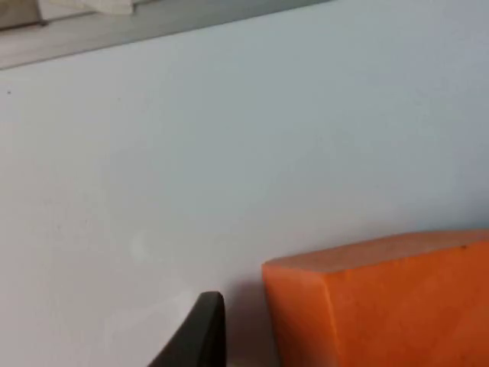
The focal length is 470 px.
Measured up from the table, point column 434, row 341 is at 6 centimeters.
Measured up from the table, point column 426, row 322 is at 5 centimeters.
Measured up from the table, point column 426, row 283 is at 5 centimeters.
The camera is 15 centimeters above the table.
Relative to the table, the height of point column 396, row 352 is 5 centimeters.
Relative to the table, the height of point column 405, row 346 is 5 centimeters.
